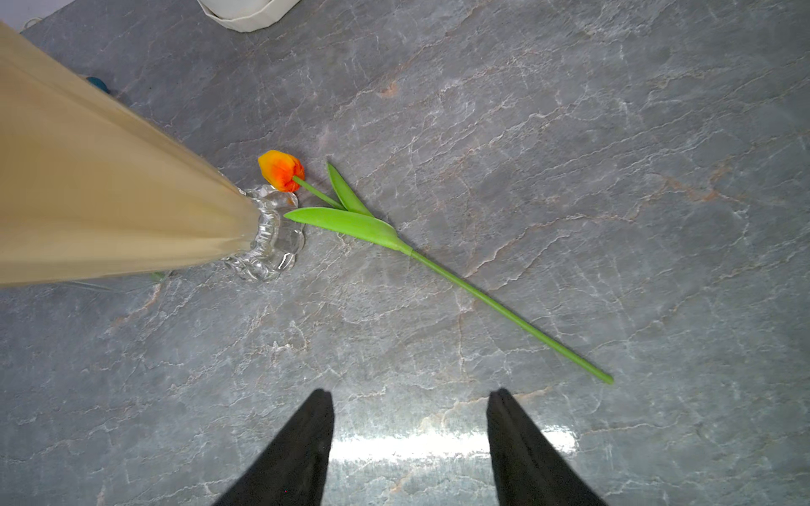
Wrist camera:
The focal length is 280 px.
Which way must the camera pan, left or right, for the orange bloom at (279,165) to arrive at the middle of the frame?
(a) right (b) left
(b) left
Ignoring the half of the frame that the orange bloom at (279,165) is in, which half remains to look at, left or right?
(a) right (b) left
(a) right
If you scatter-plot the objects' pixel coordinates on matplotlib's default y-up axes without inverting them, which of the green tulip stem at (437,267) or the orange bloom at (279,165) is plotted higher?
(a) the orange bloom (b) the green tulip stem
(b) the green tulip stem
